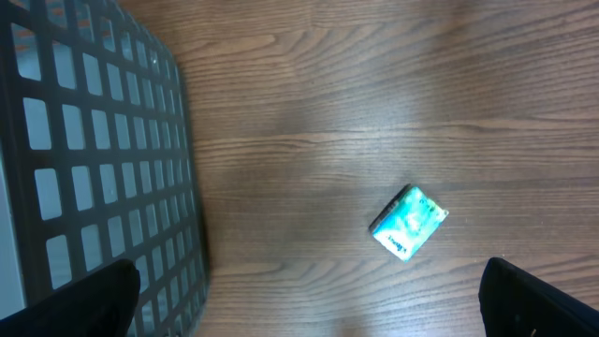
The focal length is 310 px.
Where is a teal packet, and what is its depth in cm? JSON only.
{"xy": [413, 215], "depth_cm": 33.5}
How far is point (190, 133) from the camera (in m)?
0.38
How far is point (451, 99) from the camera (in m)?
0.35
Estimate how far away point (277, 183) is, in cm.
37.8
